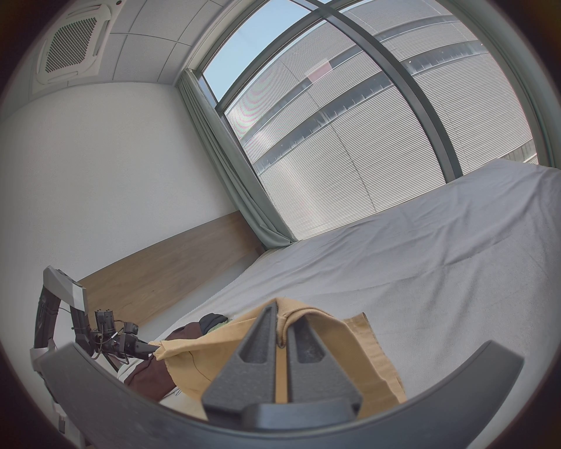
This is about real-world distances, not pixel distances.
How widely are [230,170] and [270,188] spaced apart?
1.294 ft

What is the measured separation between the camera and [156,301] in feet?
2.225

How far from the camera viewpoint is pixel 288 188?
4.050 feet

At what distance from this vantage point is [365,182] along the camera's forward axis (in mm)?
934

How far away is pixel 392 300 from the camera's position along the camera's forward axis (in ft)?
0.851

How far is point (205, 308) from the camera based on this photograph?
2.299ft

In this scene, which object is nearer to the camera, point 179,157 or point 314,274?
point 314,274

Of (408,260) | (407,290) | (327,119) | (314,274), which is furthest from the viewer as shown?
(327,119)

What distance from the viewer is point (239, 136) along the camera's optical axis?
1.347m

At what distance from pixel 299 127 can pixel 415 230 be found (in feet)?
3.385

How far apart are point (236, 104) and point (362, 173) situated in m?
1.374

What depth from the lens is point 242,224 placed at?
1.372 m

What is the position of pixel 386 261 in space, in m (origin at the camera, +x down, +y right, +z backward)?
(0.112, 0.329, -0.398)

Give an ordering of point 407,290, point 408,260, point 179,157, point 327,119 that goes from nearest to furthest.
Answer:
point 407,290
point 408,260
point 327,119
point 179,157

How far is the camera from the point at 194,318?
0.630 metres

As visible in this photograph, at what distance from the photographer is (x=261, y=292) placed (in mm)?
639

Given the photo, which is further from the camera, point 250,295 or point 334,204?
point 334,204

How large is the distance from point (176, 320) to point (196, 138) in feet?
5.340

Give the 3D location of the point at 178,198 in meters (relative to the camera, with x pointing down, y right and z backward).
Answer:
(-0.207, -0.794, -1.045)

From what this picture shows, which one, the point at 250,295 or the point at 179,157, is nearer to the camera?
the point at 250,295

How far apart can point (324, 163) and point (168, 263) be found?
4.170ft

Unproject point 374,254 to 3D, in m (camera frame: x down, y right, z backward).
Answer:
(0.103, 0.333, -0.472)

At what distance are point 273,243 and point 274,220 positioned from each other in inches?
7.41
